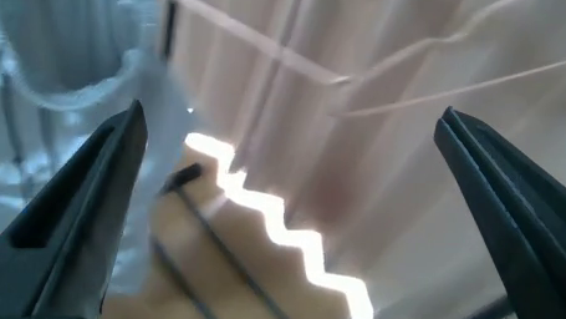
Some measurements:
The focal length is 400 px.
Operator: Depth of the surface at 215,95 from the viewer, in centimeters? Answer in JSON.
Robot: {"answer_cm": 122.0}
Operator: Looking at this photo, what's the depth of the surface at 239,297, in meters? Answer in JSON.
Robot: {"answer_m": 1.075}
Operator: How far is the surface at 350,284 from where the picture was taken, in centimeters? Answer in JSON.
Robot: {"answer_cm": 118.3}
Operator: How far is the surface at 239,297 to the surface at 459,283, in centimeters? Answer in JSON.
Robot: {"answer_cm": 53.3}
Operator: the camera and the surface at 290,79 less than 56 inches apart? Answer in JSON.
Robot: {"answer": true}
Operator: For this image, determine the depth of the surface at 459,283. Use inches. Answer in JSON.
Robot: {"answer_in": 36.5}
